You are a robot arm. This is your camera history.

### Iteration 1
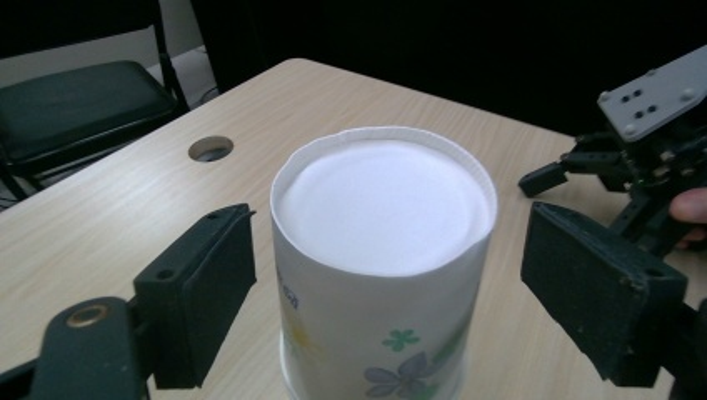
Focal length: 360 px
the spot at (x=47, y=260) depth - 29.4 cm

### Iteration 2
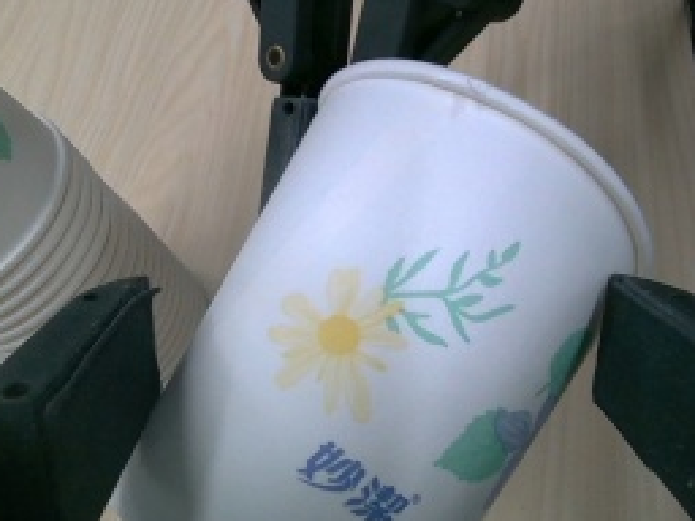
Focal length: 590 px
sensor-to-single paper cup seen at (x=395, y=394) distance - 7.7 cm

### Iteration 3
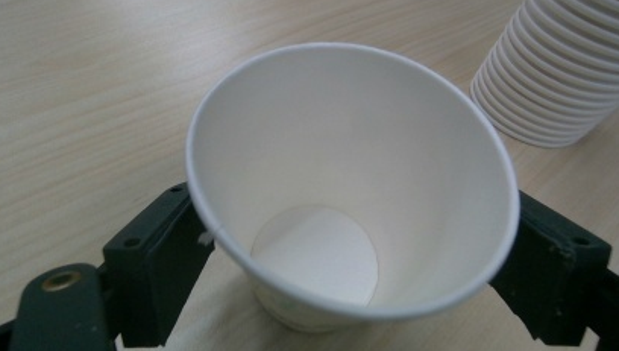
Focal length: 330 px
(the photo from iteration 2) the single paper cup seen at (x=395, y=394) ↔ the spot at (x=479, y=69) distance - 24.3 cm
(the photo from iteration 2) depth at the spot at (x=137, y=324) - 8.4 cm
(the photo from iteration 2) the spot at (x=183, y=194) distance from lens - 29.0 cm
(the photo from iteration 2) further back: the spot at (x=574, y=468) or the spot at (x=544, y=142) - The spot at (x=574, y=468)
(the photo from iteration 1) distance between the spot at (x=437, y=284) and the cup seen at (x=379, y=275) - 1.4 cm
